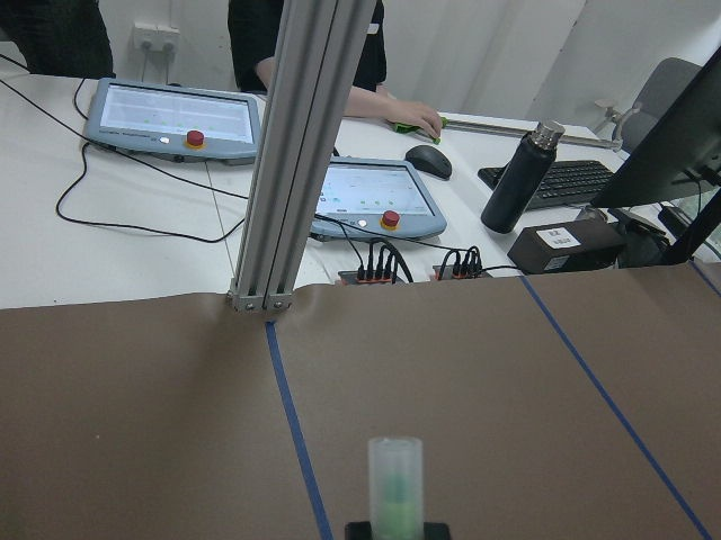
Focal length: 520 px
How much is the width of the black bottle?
~2.8 in
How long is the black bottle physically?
~9.0 in
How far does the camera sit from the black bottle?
~37.3 in
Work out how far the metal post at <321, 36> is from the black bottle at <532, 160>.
~25.7 in
